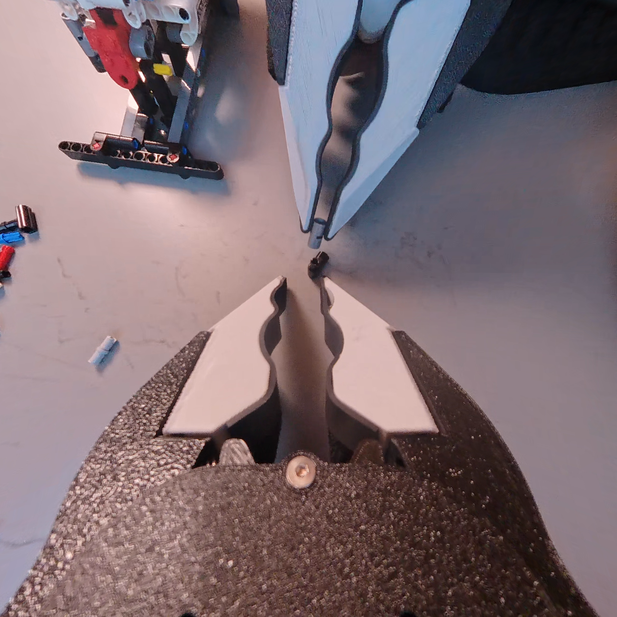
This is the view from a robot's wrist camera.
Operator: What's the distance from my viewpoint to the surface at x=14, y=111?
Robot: 182 mm.
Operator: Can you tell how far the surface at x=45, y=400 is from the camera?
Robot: 139 mm.
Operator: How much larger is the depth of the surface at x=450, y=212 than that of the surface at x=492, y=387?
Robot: 26 mm.
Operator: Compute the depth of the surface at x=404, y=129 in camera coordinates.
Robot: 115 mm.
